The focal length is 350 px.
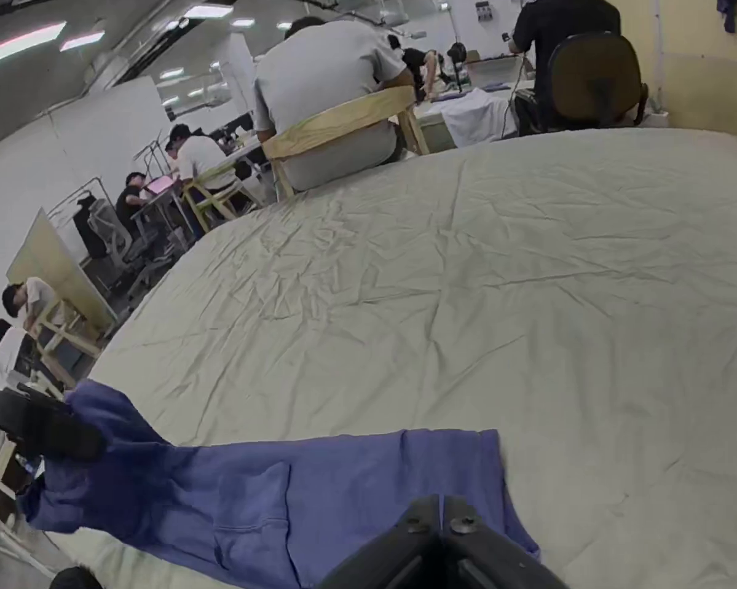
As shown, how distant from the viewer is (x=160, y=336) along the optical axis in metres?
0.712

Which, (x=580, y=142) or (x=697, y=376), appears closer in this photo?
(x=697, y=376)

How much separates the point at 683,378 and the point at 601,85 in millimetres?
1359

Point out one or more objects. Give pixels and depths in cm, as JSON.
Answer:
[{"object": "wooden chair", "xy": [343, 124], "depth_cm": 98.5}, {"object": "shirt", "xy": [240, 501], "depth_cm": 27.5}]

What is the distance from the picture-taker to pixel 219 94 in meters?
6.817

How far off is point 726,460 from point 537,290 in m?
0.262

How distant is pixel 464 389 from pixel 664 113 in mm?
2214

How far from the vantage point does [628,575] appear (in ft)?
0.391

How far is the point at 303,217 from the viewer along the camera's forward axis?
922 millimetres

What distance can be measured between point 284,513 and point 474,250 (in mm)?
397

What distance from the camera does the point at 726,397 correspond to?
164 millimetres

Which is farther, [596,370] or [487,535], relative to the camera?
[596,370]

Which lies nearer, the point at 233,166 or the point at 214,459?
the point at 214,459

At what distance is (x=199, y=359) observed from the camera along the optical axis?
0.548 meters

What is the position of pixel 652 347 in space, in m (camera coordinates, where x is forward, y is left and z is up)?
(0.236, -0.250, -0.040)

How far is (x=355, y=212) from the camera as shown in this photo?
78.3 centimetres

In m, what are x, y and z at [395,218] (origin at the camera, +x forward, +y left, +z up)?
(0.668, -0.048, 0.147)

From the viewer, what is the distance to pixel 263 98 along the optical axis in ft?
3.670
